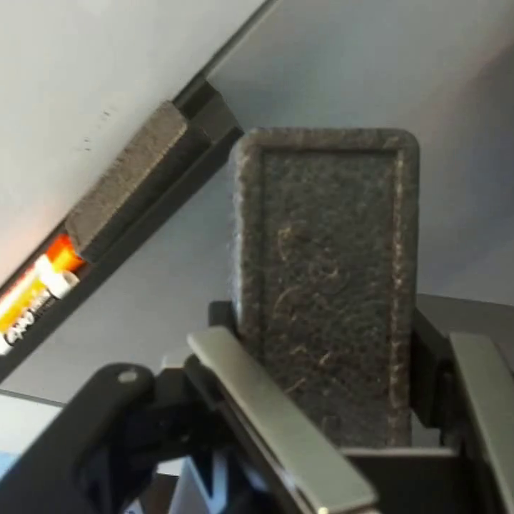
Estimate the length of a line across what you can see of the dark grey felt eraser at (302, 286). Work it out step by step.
Physical span ≈ 4.9 cm
Edge pixels: (232, 286), (414, 288)
Span in pixels = √((414 − 232)² + (288 − 286)²) = 182 px
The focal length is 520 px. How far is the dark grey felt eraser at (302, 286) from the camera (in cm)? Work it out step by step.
Depth = focal length × physical span ÷ span in pixels = 520 × 4.9 ÷ 182 = 14.0 cm
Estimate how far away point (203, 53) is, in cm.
42.6
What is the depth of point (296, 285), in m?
0.140
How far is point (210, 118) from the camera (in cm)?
41.3
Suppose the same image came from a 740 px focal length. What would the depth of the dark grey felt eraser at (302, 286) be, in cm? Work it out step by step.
Depth = focal length × physical span ÷ span in pixels = 740 × 4.9 ÷ 182 = 19.9 cm
